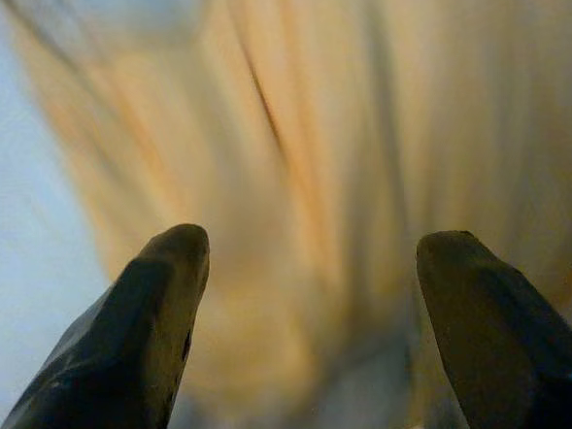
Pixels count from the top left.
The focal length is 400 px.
(1) Work out how far pixel column 128, row 314 is from the camera's viewpoint.
[A] 6.3 centimeters
[B] 11.0 centimeters
Solution: A
(2) Pixel column 86, row 332 and pixel column 440, row 262: which of them is farther from the lens?
[A] pixel column 86, row 332
[B] pixel column 440, row 262
Solution: B
(3) From the camera, how far is pixel column 185, row 251?
[A] 5.9 centimeters
[B] 8.8 centimeters
Solution: B
(4) Guess how far pixel column 191, row 317 is from the lens.
[A] 91.3 centimeters
[B] 42.5 centimeters
[C] 9.2 centimeters
[D] 19.8 centimeters
Solution: C
(5) Please report the distance between the lens and pixel column 465, row 301.
[A] 13.2 centimeters
[B] 7.7 centimeters
Solution: B
